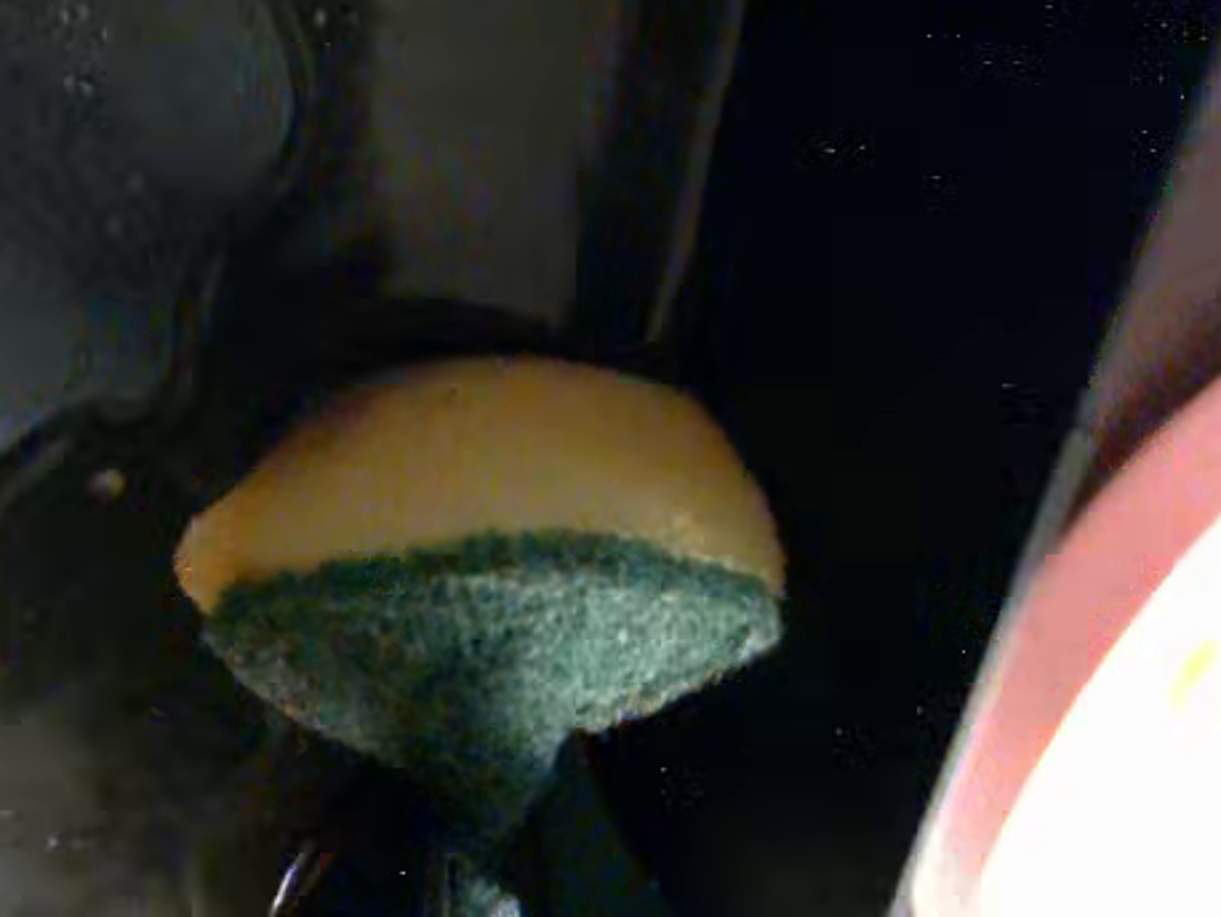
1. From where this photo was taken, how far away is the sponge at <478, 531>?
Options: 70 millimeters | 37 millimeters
70 millimeters
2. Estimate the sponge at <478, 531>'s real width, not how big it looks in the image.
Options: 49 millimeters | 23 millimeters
49 millimeters
